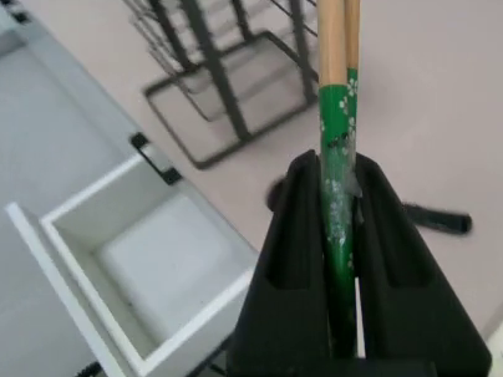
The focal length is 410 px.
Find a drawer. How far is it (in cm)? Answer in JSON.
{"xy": [146, 259], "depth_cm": 75.4}
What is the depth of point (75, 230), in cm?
70.5
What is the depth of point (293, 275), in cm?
8.5
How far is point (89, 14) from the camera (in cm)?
49.5
